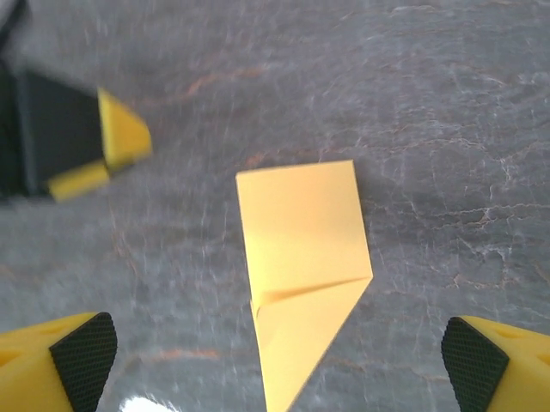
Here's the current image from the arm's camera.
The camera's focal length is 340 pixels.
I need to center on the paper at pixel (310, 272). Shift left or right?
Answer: Right.
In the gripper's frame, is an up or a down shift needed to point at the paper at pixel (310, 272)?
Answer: Down.
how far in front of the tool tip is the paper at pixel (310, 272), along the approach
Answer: 141 mm.
